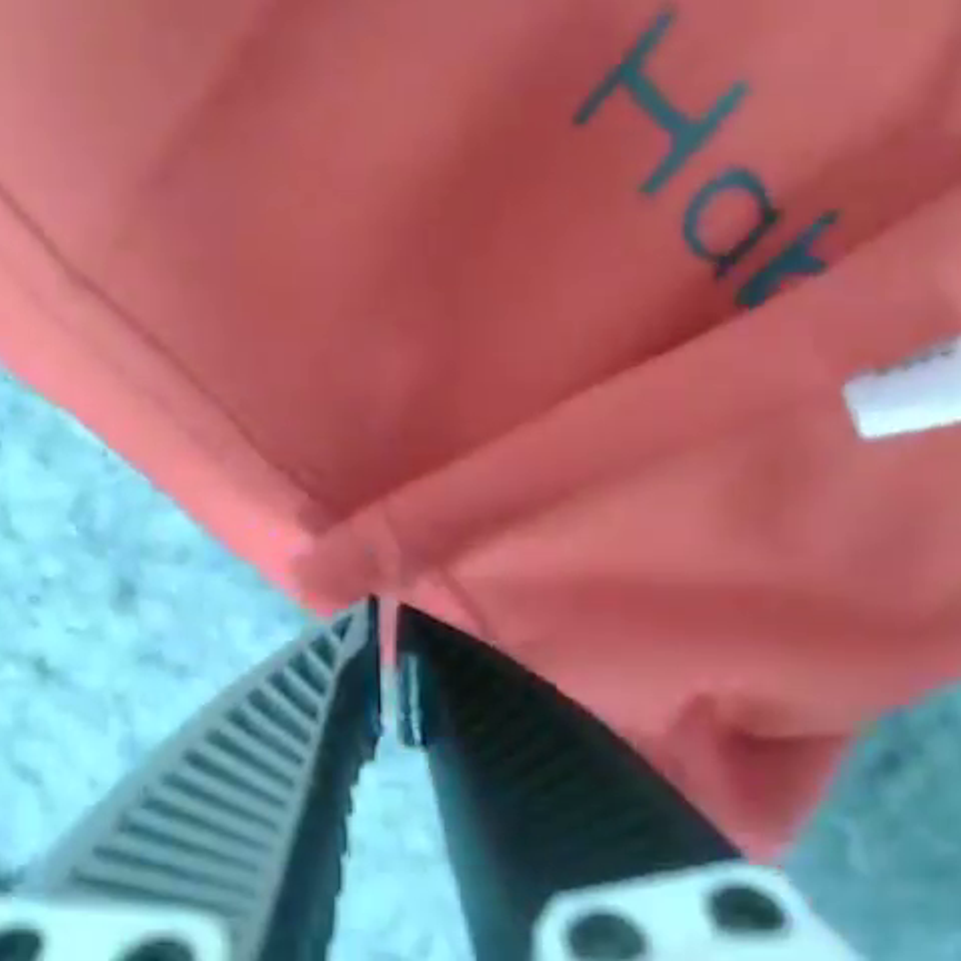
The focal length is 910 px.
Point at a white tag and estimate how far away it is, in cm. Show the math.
Position in the image: (927, 387)
Opposite edges: (921, 354), (935, 427)
Span in the image = √((935 - 921)² + (427 - 354)²) = 74 px
Real span ≈ 1.1 cm
Distance = focal length × real span / span in the image = 910 × 1.1 / 74 = 13.5 cm
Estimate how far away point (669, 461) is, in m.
0.144
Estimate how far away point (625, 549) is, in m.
0.150
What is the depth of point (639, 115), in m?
0.123
